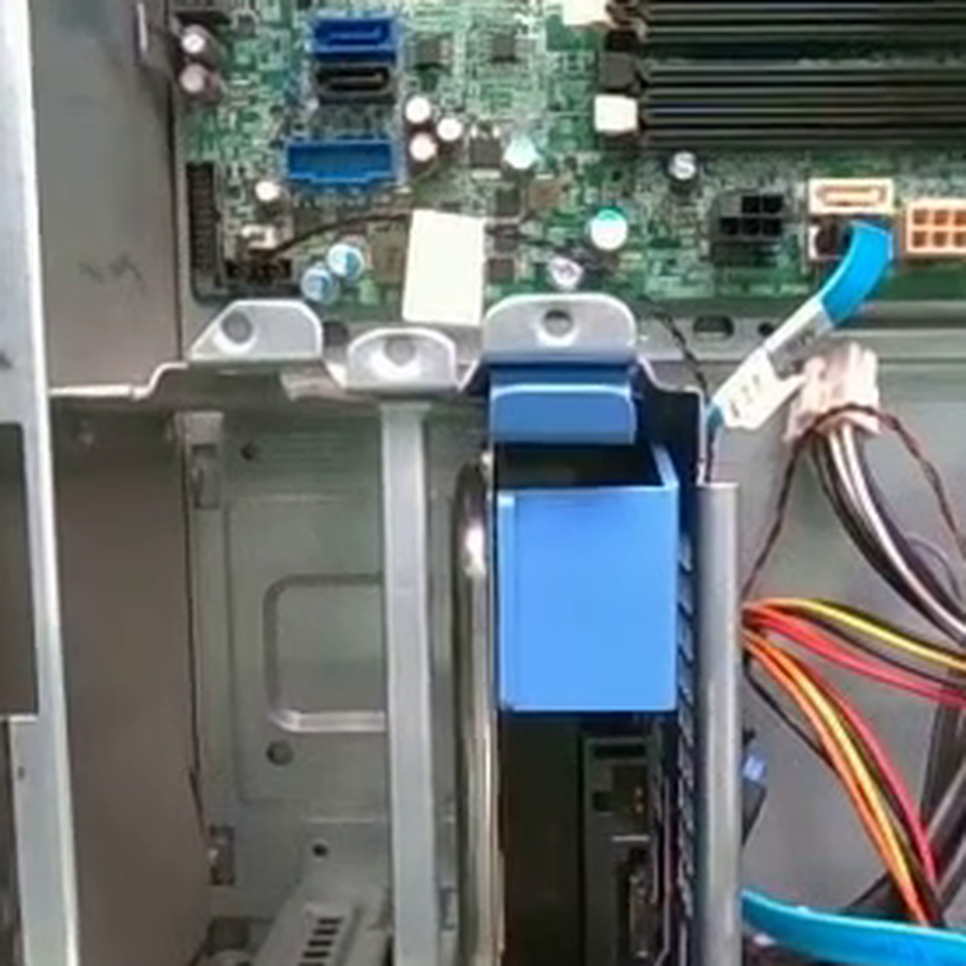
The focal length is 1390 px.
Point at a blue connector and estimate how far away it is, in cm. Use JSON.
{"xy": [320, 166], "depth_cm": 28.8}
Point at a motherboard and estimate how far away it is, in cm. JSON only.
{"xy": [663, 1], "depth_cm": 28.0}
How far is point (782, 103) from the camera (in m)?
0.284
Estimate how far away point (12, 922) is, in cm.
15.3
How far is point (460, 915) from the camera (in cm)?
17.4
